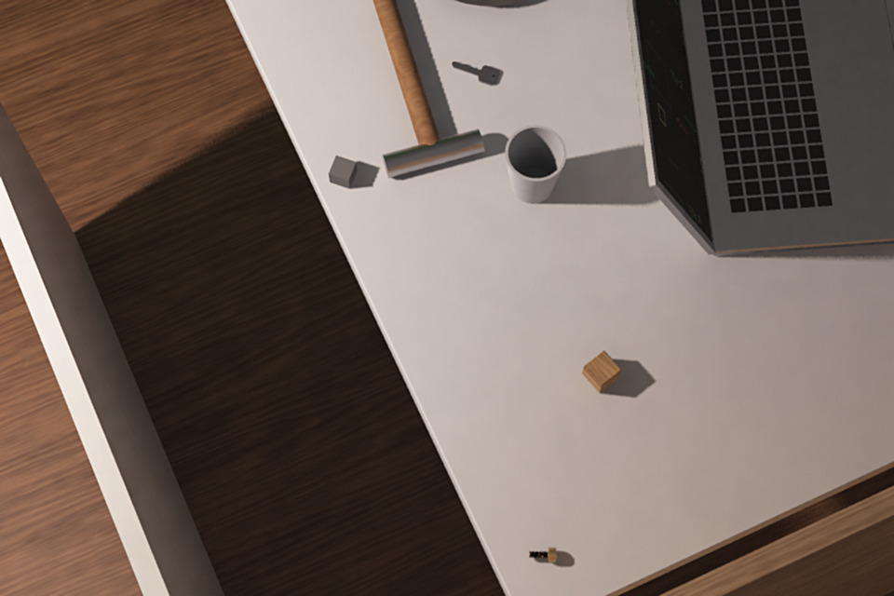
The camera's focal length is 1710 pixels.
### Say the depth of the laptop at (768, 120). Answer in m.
1.89

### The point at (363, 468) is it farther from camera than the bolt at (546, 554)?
Yes

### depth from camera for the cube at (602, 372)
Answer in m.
1.78

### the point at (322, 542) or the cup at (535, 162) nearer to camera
cup at (535, 162)

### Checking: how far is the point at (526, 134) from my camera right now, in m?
1.82

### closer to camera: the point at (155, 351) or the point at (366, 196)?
point at (366, 196)

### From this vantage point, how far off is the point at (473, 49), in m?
1.94

